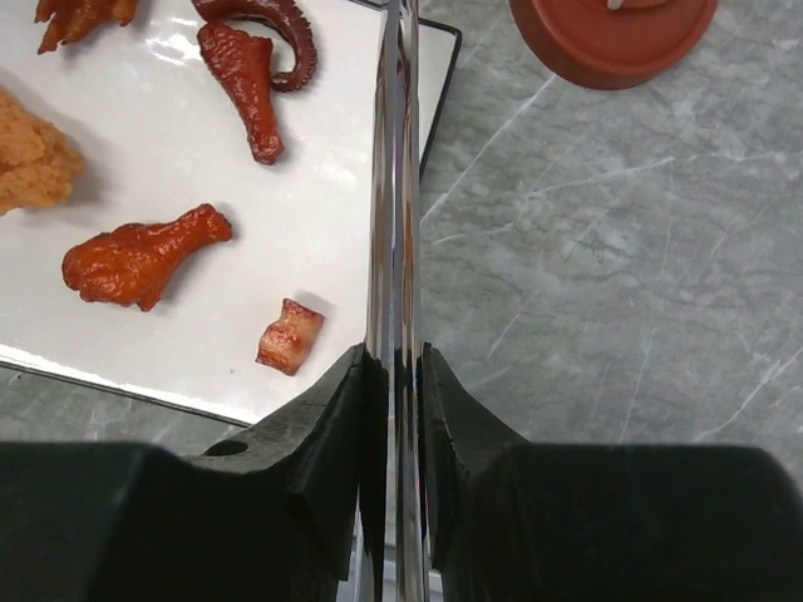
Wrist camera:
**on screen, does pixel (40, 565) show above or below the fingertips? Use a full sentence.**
In the image, pixel (40, 565) is below the fingertips.

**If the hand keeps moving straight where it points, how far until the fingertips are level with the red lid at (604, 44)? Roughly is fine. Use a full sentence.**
The remaining forward travel before the fingers are even with the red lid at (604, 44) is 188 millimetres.

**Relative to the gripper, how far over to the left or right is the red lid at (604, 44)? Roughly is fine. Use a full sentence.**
The side offset from the fingertips to the red lid at (604, 44) works out to 106 millimetres to the right.

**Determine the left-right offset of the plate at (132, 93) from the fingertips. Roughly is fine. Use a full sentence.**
The TCP must translate sideways to align with the plate at (132, 93), by 127 millimetres to the left.

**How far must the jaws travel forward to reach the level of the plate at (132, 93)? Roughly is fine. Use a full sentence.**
Along the tool axis, the plate at (132, 93) sits beyond the tool tip by 139 millimetres.

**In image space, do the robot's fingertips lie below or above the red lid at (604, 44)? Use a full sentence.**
The robot's fingertips appear below the red lid at (604, 44) in the camera image.

